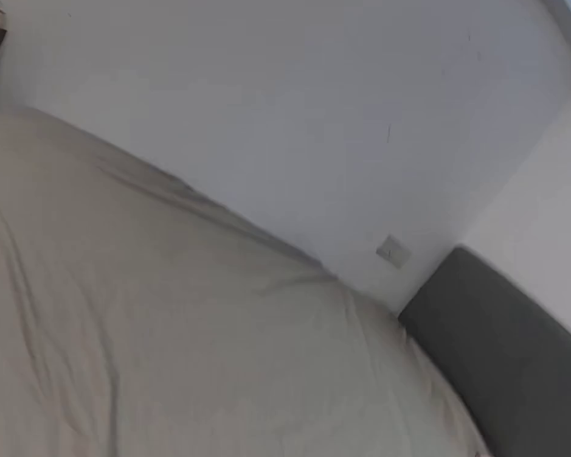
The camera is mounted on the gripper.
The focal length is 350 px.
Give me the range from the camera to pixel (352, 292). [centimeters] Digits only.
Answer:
151
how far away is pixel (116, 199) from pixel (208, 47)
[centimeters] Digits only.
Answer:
72
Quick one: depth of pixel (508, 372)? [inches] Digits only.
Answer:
39
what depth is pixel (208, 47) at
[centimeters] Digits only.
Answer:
121
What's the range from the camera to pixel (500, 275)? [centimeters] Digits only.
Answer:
128
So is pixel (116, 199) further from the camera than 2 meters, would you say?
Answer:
No
